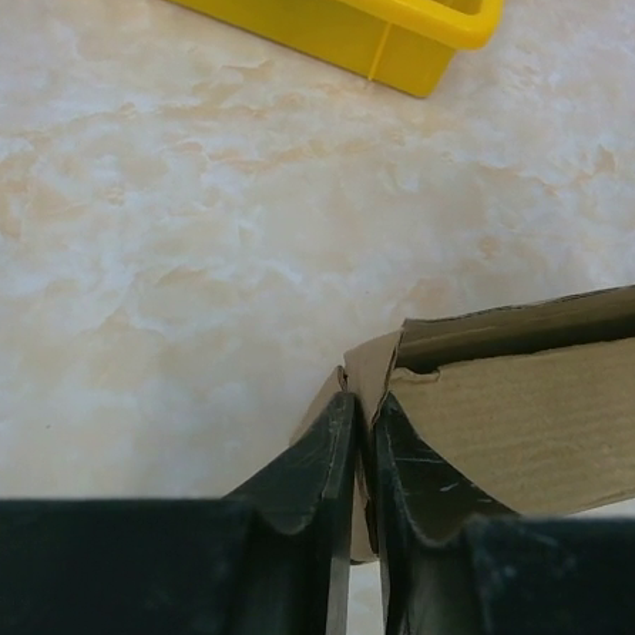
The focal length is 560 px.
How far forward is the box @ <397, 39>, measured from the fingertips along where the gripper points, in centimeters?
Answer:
approximately 21.0cm
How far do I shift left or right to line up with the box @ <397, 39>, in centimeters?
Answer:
right: 1.7cm
